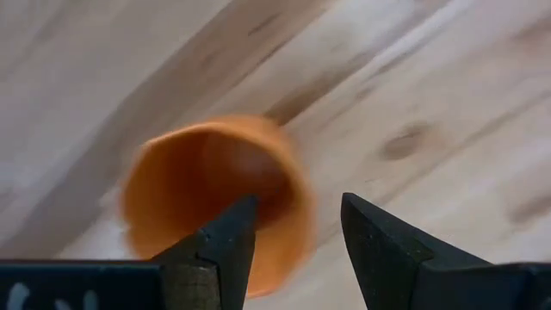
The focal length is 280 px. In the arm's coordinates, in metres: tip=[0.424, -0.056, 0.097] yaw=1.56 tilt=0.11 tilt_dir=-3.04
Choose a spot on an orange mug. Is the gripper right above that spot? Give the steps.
Orange mug: pixel (225, 159)
Spot straight below the gripper: (293, 150)
Gap right in the picture ≈ -0.051 m
Gap up in the picture ≈ -0.007 m
Picture right, in the arm's axes = (cos(yaw), sin(yaw)) = (cos(1.56), sin(1.56)) = (0.011, 1.000)
Picture up, in the arm's axes = (-sin(yaw), cos(yaw)) = (-1.000, 0.011)
Move = gap right × picture right + gap up × picture up = -0.051 × (0.011, 1.000) + (-0.007) × (-1.000, 0.011) = (0.006, -0.051) m
Target = tip + move = (0.424, -0.056) + (0.006, -0.051) = (0.430, -0.107) m
Distance to move = √(0.006² + (-0.051)²) = 0.051 m
Lined up (within 0.02 m)? 0.051 ≥ 0.02, so no
